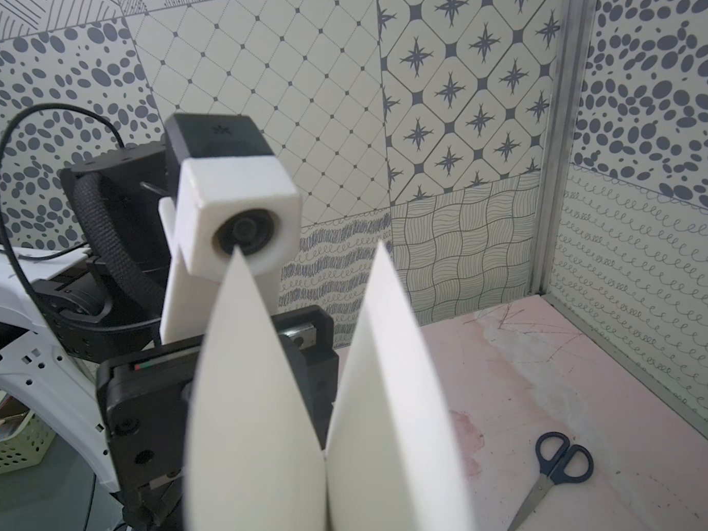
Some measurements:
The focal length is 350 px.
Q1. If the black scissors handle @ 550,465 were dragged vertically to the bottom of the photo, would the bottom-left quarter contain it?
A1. No

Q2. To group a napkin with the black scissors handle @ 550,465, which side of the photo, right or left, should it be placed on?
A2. Right

